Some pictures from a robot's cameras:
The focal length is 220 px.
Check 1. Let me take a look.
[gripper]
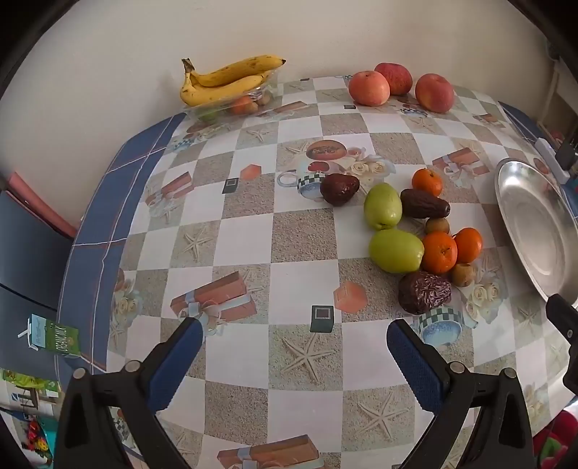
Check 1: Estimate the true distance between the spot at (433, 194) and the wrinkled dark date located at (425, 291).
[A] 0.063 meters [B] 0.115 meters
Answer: [B] 0.115 meters
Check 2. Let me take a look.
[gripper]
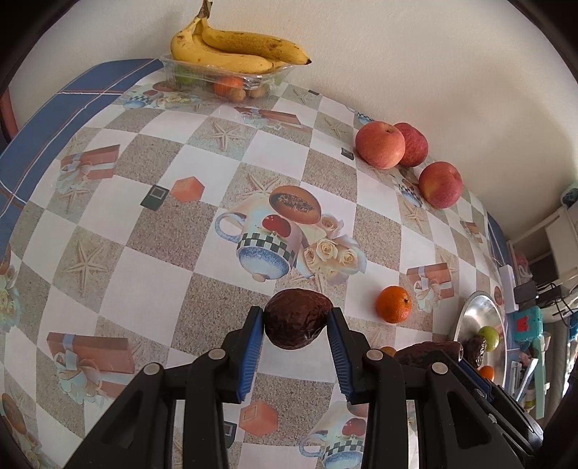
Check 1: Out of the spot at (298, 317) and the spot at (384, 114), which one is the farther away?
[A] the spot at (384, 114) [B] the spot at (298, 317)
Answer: [A] the spot at (384, 114)
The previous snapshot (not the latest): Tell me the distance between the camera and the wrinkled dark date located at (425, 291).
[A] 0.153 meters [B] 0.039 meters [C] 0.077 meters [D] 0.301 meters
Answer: [A] 0.153 meters
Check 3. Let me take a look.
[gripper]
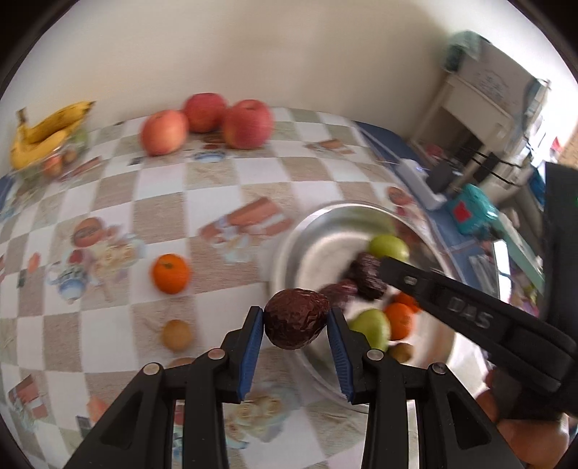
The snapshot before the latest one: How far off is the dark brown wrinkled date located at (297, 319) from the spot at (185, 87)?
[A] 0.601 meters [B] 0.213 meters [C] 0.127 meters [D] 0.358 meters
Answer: [D] 0.358 meters
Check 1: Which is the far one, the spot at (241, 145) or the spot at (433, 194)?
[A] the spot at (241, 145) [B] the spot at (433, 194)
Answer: [A] the spot at (241, 145)
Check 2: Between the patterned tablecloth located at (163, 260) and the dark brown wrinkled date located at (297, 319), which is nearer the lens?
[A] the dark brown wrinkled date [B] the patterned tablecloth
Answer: [A] the dark brown wrinkled date
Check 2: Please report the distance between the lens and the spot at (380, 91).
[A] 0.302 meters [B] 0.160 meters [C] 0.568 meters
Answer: [A] 0.302 meters
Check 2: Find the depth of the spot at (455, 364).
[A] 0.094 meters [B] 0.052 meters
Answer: [A] 0.094 meters
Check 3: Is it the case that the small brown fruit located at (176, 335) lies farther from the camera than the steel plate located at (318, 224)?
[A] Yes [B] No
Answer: [B] No
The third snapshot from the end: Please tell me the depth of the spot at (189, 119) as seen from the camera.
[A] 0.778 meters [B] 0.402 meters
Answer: [B] 0.402 meters
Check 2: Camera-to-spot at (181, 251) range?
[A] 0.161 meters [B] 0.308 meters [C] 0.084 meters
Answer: [A] 0.161 meters
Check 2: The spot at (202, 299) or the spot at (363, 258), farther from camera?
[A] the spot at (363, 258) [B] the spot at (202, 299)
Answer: [A] the spot at (363, 258)
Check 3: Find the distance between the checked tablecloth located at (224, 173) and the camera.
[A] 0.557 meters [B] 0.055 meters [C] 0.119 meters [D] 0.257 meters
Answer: [D] 0.257 meters
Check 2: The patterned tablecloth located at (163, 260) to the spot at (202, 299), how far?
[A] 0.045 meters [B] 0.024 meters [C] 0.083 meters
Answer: [A] 0.045 meters
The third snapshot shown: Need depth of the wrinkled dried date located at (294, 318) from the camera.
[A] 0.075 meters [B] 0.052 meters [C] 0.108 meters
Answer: [C] 0.108 meters
